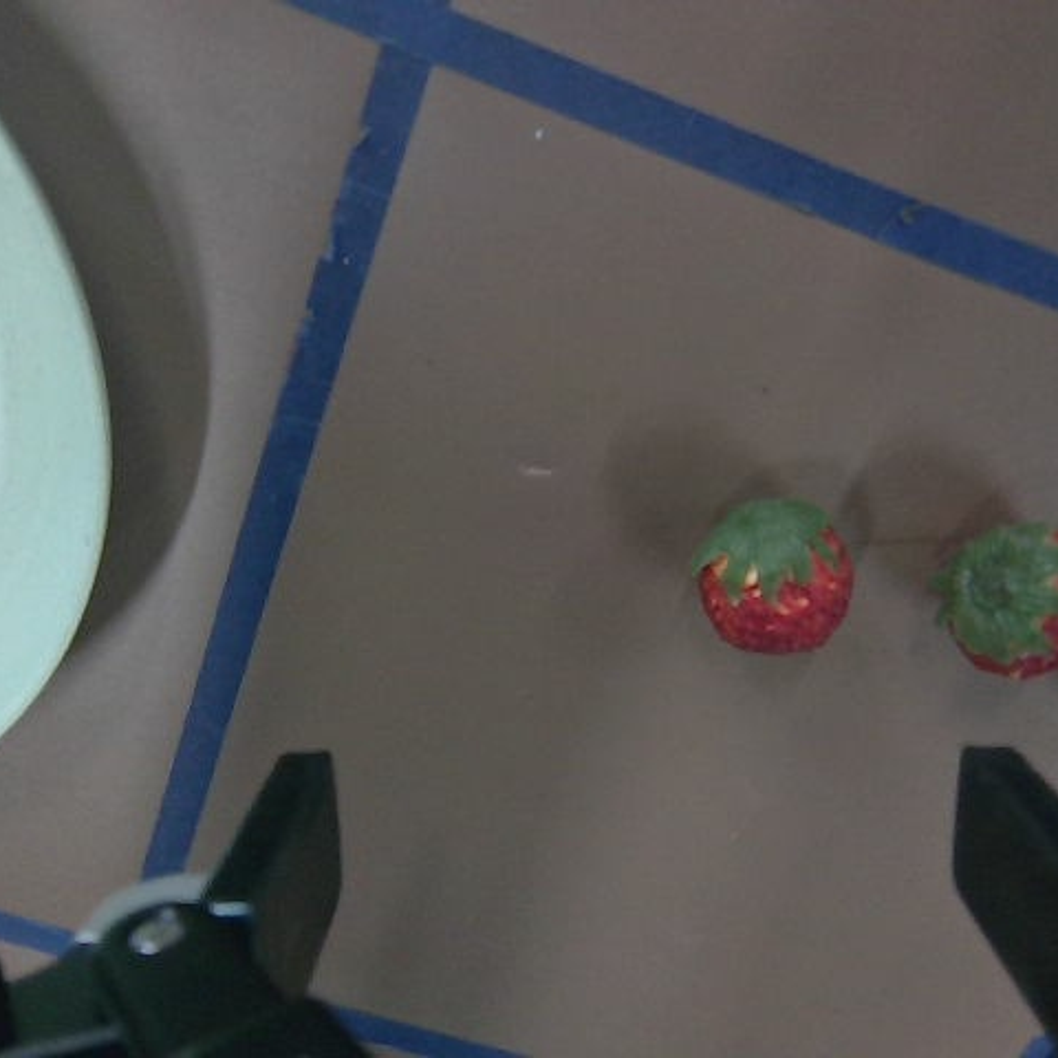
need width of the strawberry at <774, 567>
Answer in a sentence.
Width-wise, the strawberry at <774, 567> comes in at 3.0 cm.
